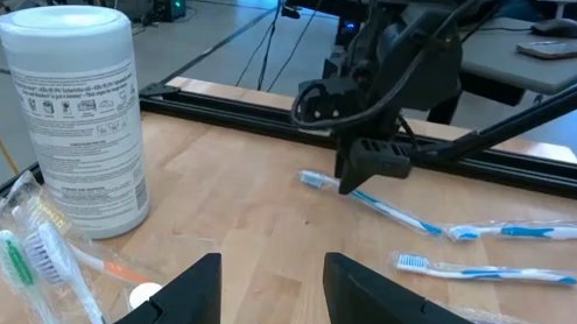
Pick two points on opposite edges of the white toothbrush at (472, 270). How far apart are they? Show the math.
Actual size: about 18.7 cm
Opposite edges: (396, 262), (576, 283)
Apparent size = sqrt((576 - 396)^2 + (283 - 262)^2) = 181 px
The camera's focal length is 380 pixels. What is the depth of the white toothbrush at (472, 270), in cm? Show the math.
Depth = focal length * actual size / apparent size = 380 * 18.7 / 181 = 39.3 cm
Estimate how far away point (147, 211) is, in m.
0.436
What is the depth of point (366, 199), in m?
0.476
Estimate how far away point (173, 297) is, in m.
0.076
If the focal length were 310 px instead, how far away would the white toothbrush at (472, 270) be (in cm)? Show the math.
Depth = focal length * actual size / apparent size = 310 * 18.7 / 181 = 32.0 cm
